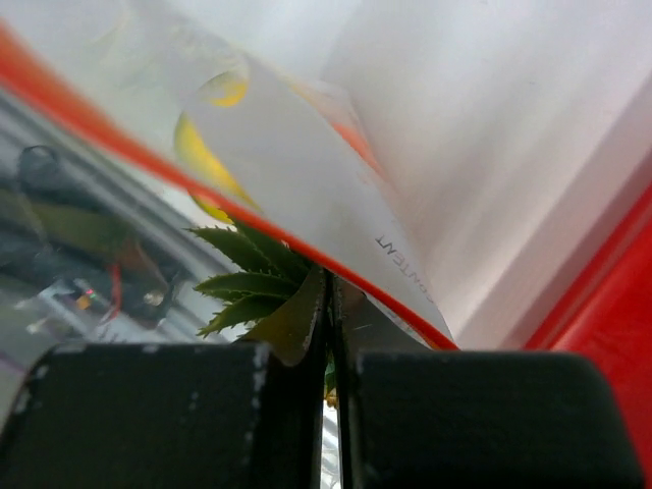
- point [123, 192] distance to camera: 37.6 centimeters
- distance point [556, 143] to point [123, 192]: 38.3 centimeters
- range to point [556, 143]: 30.0 centimeters
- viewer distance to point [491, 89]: 31.0 centimeters
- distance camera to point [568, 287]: 29.6 centimeters
